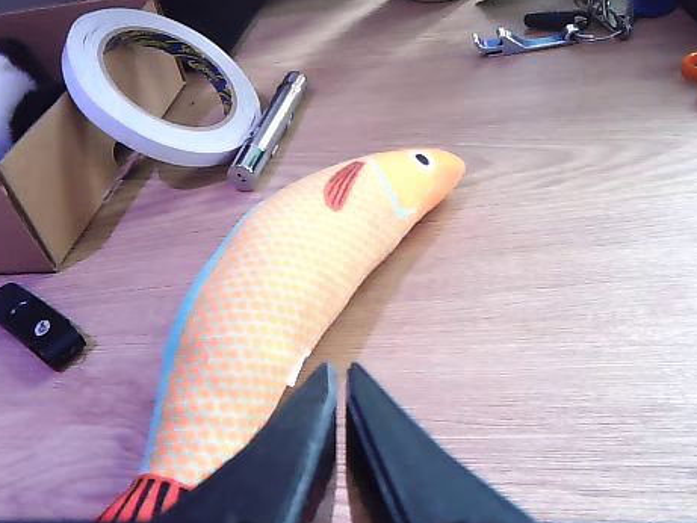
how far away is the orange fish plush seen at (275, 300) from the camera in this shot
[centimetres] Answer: 24.5 cm.
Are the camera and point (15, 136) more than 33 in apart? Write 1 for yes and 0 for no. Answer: 0
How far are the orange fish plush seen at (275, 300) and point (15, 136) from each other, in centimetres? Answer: 26.4 cm.
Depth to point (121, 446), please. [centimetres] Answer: 26.3 cm.
